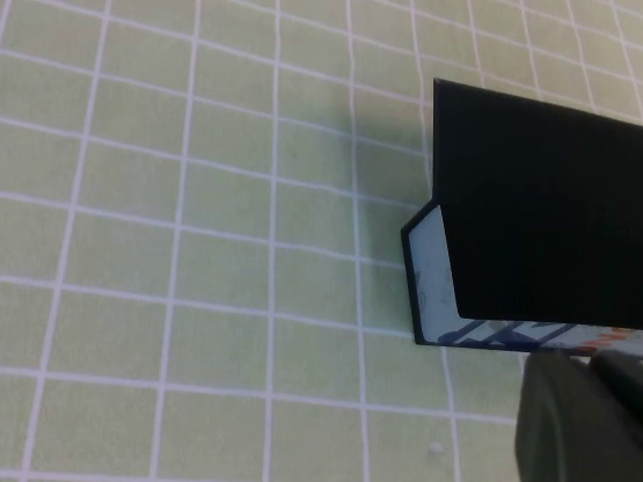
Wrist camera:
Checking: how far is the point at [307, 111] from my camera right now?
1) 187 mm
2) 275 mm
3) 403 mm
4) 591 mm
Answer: 3
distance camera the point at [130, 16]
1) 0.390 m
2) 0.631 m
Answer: 1
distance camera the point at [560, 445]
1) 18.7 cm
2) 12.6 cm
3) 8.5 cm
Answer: 3
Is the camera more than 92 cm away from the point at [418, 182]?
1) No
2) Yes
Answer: 1
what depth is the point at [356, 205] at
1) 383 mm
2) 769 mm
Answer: 1
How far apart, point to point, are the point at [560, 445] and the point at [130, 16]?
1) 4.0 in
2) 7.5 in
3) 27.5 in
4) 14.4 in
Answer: 4
